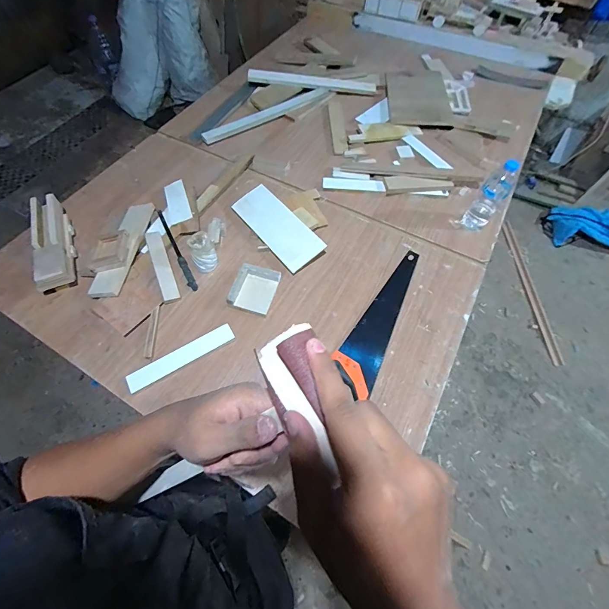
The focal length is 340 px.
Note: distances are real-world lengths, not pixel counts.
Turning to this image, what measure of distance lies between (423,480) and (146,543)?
27.0 cm

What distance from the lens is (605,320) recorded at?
1.841 metres

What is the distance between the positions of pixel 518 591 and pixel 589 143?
2368 mm

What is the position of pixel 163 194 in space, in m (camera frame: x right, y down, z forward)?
(-0.443, -0.344, 1.010)

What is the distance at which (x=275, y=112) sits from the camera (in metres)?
1.270

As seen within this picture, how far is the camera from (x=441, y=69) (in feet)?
4.878

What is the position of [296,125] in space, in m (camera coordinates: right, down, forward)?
(-0.036, -0.683, 1.262)

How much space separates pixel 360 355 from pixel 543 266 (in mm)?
1675

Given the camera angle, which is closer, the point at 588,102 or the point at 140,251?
the point at 140,251

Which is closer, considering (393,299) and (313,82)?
(393,299)

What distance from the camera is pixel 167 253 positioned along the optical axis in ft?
3.042

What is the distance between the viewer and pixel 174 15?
198.1cm

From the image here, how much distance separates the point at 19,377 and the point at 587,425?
2547mm

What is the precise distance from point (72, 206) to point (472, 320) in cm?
174.8

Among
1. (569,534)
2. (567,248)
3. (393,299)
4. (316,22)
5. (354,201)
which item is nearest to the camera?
(393,299)

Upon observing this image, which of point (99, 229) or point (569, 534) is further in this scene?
point (569, 534)

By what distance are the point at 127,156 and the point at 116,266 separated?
0.531 m

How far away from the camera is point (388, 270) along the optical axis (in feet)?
3.100

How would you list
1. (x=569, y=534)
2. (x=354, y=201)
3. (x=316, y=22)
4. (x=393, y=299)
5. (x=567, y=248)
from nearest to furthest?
1. (x=393, y=299)
2. (x=354, y=201)
3. (x=569, y=534)
4. (x=316, y=22)
5. (x=567, y=248)

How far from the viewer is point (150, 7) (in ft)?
6.559

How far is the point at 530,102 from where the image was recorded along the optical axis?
1.349 m

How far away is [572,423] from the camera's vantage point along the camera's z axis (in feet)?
5.038

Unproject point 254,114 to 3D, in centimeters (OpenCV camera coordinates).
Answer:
(-19.5, -72.2, 124.3)
